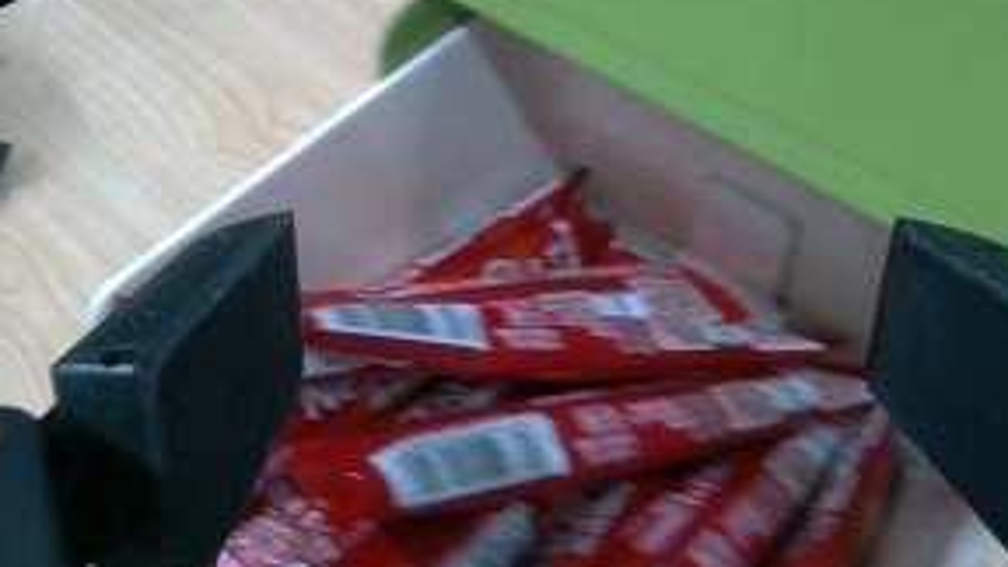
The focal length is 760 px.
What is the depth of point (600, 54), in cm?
14.9
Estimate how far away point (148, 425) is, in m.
0.062
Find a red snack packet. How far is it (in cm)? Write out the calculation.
Location: (551, 446)
Endpoints: (571, 392), (587, 485)
Apparent span = sqrt((587 - 571)^2 + (485 - 392)^2) = 94 px
Real span ≈ 1.8 cm
Depth = focal length * real span / apparent span = 760 * 1.8 / 94 = 14.6 cm
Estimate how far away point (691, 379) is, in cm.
16.6
